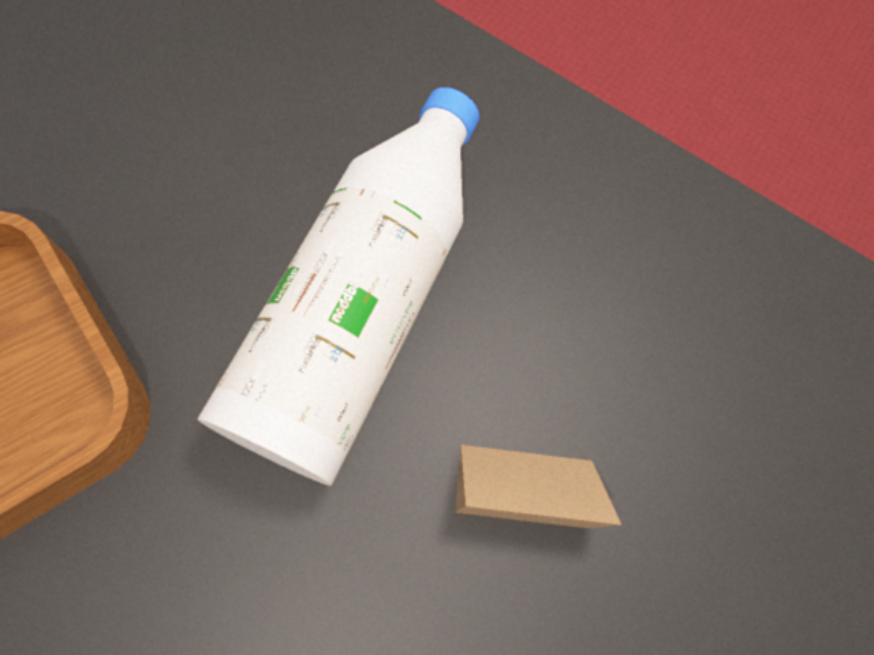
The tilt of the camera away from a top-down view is 20°.
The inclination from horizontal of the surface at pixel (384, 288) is 33°.
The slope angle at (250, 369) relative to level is 31°.
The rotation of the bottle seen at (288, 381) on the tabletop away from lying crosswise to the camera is 66°.
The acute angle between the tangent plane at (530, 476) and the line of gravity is 37°.
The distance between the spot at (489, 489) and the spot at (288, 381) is 4 in.
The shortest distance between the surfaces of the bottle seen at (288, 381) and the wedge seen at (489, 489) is 2 in.
